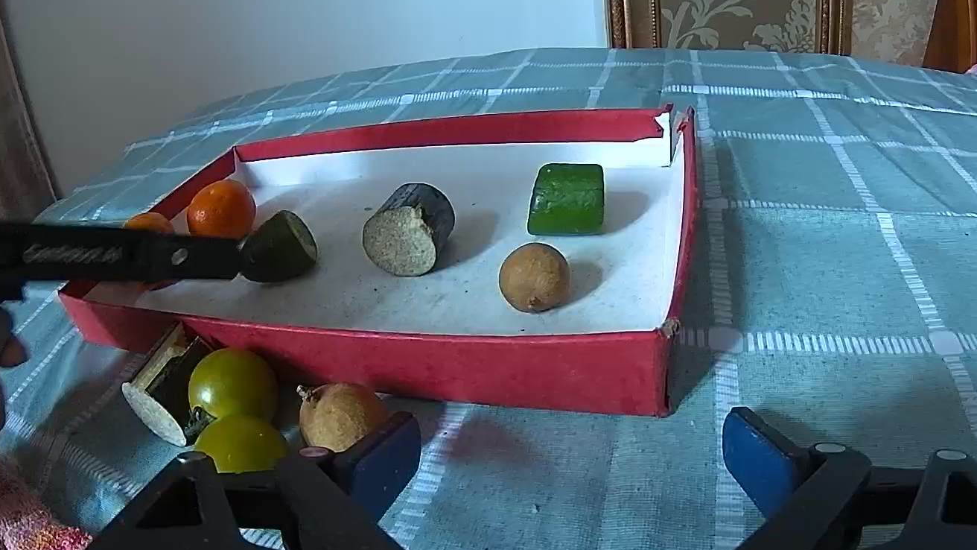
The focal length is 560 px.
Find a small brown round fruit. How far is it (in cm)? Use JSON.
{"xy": [534, 276], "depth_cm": 20.4}
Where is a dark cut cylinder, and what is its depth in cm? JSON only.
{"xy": [406, 236], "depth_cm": 22.9}
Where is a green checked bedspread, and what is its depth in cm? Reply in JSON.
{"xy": [894, 290], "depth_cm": 20.9}
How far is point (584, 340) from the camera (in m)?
0.153
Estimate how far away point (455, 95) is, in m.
0.475
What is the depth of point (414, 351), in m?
0.164
